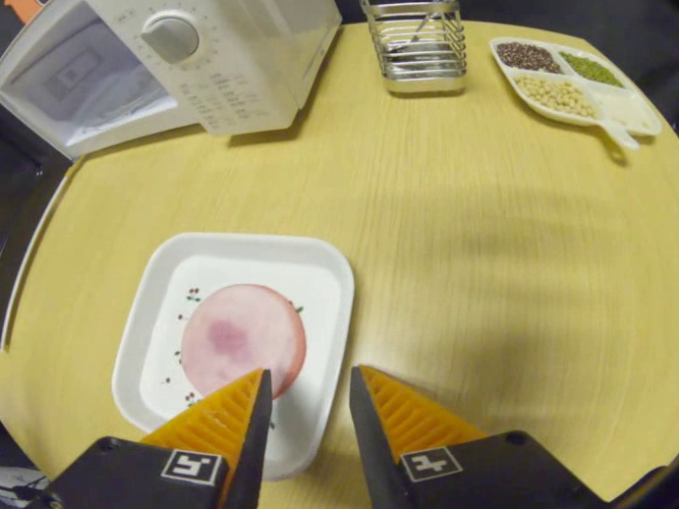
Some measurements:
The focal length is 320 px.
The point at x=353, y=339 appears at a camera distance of 16 cm.
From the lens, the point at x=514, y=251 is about 16 cm away.
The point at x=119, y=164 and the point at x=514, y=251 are 41 cm apart.
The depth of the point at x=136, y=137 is 28 cm.
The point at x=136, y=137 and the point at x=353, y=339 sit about 33 cm from each other.
